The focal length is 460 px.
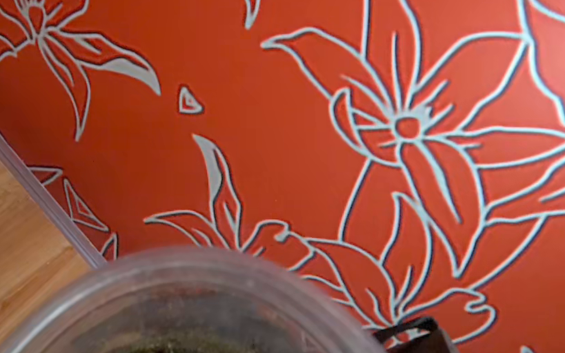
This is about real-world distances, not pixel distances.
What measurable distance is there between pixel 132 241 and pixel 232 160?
22.9 cm

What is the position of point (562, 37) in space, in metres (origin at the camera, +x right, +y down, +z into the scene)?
(0.279, -0.136, 0.559)

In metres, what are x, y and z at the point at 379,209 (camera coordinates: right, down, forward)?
(0.118, 0.040, 0.657)

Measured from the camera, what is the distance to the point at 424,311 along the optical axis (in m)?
0.698

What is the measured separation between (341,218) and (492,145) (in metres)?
0.193

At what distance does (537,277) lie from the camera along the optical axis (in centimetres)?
65.6

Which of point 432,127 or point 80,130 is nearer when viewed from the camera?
point 432,127

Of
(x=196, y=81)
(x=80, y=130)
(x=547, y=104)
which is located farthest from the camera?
(x=80, y=130)

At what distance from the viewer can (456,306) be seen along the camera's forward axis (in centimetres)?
68.8

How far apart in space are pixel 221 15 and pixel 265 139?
0.541 ft

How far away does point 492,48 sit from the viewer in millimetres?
572

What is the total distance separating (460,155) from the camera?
0.617 m

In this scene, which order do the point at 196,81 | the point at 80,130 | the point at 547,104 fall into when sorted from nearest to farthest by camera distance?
the point at 547,104
the point at 196,81
the point at 80,130

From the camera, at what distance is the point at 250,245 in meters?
0.708

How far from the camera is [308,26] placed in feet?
1.934

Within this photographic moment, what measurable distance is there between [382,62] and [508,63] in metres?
0.127

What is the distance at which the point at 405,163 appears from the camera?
0.630 metres

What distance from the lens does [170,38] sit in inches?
24.40

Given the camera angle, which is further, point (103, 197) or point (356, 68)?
point (103, 197)

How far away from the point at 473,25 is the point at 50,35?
557 mm

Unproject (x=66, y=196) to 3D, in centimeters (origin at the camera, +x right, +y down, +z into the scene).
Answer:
(-37.1, 3.1, 73.5)

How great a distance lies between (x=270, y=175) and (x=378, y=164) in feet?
0.459

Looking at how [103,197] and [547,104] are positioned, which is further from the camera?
[103,197]
